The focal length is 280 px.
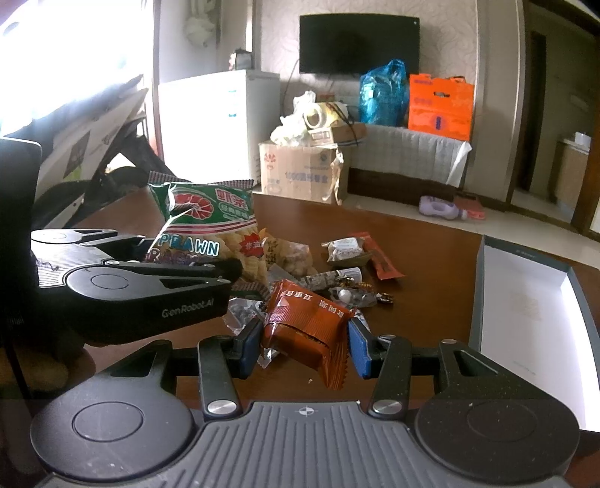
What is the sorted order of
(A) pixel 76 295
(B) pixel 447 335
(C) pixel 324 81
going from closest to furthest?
(A) pixel 76 295 < (B) pixel 447 335 < (C) pixel 324 81

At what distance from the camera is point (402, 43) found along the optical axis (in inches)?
62.41

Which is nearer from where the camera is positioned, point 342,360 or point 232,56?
point 342,360

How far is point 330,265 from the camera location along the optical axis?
1.234 feet

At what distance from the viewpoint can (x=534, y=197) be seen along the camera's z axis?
2.39 m

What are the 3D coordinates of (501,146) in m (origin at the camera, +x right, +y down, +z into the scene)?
(1.583, -0.858, 1.719)

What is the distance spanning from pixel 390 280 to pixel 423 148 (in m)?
1.63

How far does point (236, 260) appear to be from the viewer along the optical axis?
0.22m

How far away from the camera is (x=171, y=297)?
12.4 cm

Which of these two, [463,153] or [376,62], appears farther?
[376,62]

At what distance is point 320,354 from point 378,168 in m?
1.91

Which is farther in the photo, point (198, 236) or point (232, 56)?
point (232, 56)

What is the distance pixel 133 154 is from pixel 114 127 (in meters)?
0.27

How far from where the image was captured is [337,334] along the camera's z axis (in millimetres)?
127

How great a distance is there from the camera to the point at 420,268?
1.224ft

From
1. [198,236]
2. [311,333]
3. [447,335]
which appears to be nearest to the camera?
[311,333]

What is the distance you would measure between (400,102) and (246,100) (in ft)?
3.47

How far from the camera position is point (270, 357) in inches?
9.66

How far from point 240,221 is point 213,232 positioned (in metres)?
0.03

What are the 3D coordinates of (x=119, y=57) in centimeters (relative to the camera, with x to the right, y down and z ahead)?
(-82.3, -86.5, 78.7)

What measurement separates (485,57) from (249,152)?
2037 millimetres

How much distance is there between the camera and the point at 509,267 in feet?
1.14

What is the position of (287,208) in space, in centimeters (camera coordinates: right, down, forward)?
(-3.5, -8.8, 54.7)
